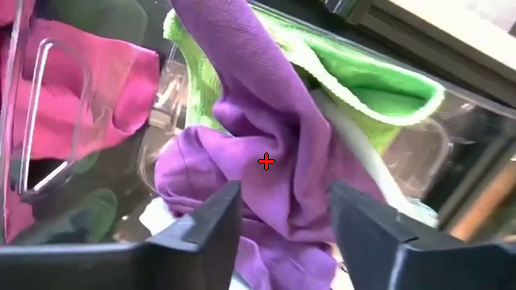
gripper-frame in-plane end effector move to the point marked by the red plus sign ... left: 1 cm and up: 1 cm
